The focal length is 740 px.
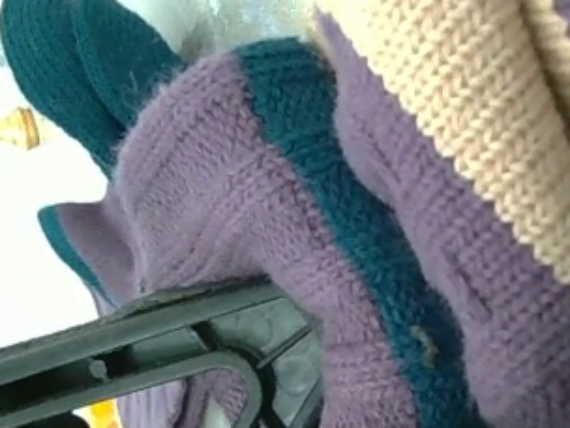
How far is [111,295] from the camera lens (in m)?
0.272

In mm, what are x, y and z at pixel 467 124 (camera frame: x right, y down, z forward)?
(17, -8, 69)

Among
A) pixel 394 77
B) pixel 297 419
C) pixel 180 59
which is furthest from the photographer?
pixel 180 59

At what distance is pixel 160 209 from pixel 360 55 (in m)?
0.043

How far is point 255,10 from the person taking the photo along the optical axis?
0.477ft

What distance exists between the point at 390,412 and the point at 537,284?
2.4 cm

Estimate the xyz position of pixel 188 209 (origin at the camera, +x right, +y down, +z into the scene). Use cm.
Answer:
(-1.3, 0.0, 10.4)

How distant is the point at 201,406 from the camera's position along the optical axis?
252mm

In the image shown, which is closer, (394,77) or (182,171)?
(394,77)

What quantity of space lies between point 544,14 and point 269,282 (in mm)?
49

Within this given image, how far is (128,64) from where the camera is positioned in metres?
0.179

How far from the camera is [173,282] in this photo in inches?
4.32

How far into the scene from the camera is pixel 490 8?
67 mm

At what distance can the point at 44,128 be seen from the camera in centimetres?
50.2

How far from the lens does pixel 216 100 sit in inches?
3.79

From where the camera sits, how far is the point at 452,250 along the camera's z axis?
0.238 ft

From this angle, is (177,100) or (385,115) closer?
(385,115)

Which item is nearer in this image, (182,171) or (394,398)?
(394,398)

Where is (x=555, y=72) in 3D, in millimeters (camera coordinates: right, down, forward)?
(25, -13, 67)

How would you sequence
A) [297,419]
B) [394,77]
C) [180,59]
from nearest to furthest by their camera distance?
1. [394,77]
2. [297,419]
3. [180,59]

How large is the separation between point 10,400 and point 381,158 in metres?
0.059

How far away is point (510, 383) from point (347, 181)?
32 mm

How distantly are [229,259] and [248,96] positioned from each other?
0.022 m
